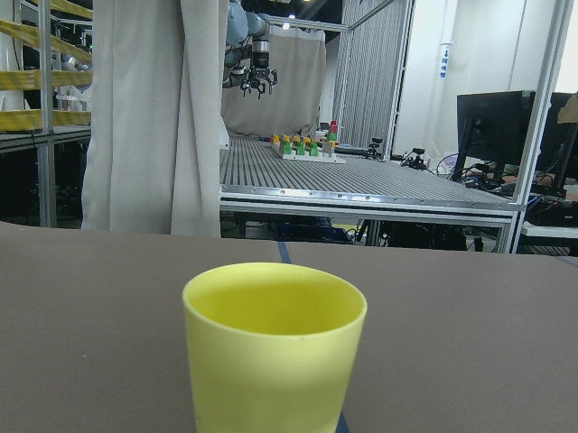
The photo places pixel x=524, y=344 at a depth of 0.341 m.
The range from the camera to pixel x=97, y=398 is 0.234 m.
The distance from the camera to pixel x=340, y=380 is 0.167 m.
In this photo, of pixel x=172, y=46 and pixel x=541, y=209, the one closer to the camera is pixel x=172, y=46.
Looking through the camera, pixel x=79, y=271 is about 0.400 m away.
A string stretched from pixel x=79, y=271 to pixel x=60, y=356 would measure 0.148 m.
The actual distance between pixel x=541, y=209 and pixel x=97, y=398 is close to 1.428 m.
